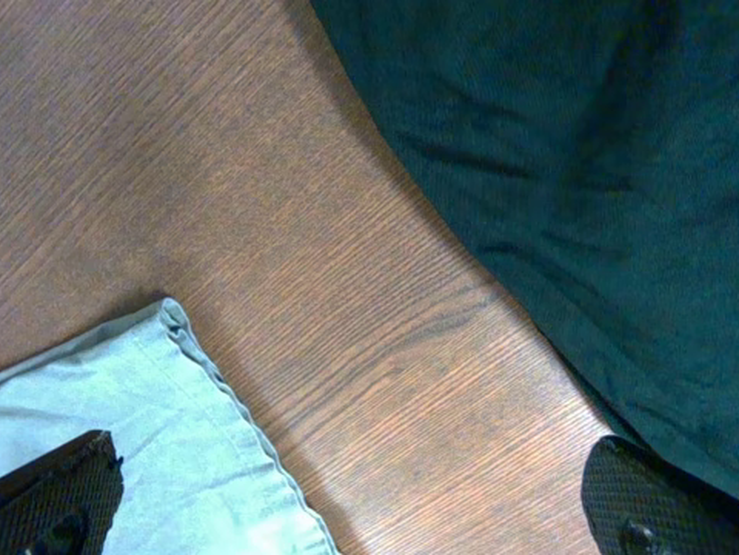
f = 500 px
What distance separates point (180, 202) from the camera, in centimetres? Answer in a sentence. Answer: Along the camera's viewing axis, point (180, 202) is 26.7 cm out.
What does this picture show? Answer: A dark green fabric item and a pale, light-coloured one lie on a brown wood-grain surface, with dark gripper fingertips at the lower corners.
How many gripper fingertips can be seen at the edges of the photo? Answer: Two gripper fingertips can be seen.
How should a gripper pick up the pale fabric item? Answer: Pinch its raised corner and lift gently.
